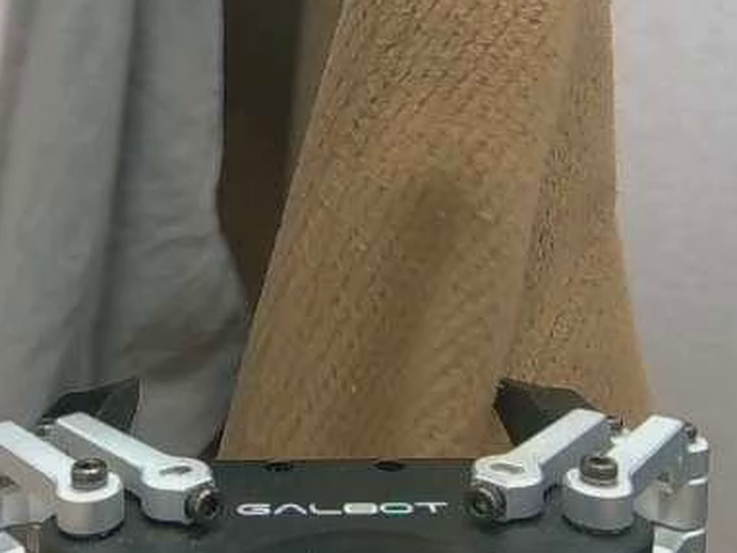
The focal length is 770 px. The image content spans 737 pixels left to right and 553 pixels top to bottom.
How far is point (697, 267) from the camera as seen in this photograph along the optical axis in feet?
3.739

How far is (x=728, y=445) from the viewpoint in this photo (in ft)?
3.780

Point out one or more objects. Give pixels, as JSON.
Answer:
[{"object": "grey jacket", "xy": [91, 130]}, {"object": "tan coat", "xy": [469, 130]}]

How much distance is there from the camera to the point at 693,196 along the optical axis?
1127mm

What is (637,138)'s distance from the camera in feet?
3.786

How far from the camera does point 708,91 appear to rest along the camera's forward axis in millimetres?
1097
